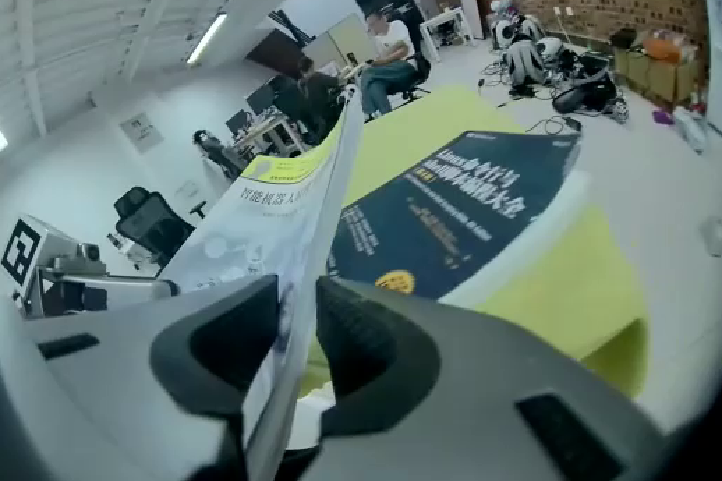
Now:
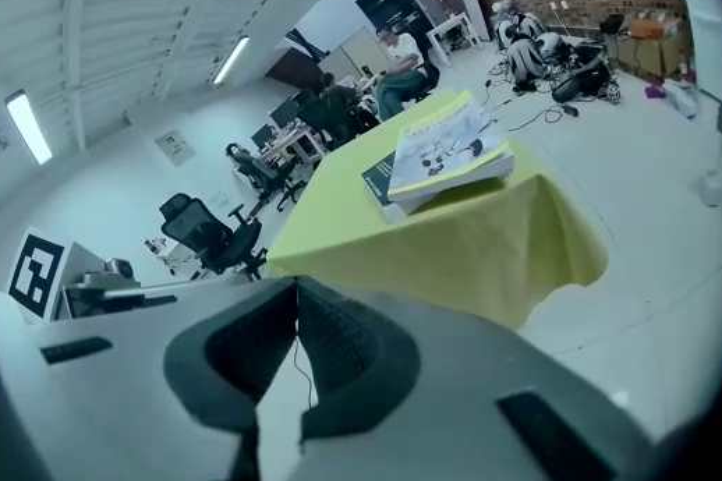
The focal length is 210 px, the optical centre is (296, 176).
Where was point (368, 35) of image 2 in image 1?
[357, 22]
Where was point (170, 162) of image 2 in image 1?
[135, 148]
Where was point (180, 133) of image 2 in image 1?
[148, 116]
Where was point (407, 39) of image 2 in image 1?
[399, 27]
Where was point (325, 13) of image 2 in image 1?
out of view
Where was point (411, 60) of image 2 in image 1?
[402, 49]
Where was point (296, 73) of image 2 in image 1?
[279, 56]
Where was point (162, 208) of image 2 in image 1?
[117, 204]
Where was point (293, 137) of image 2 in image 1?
[269, 125]
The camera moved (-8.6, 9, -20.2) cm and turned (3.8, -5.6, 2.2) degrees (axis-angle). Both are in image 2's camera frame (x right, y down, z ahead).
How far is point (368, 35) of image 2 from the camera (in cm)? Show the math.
Same point in image 1: (357, 22)
Lens distortion: too large to triangulate
Estimated depth: about 499.6 cm
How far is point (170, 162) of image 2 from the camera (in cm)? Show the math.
Same point in image 1: (135, 148)
Lens distortion: too large to triangulate
Estimated depth: about 319.1 cm
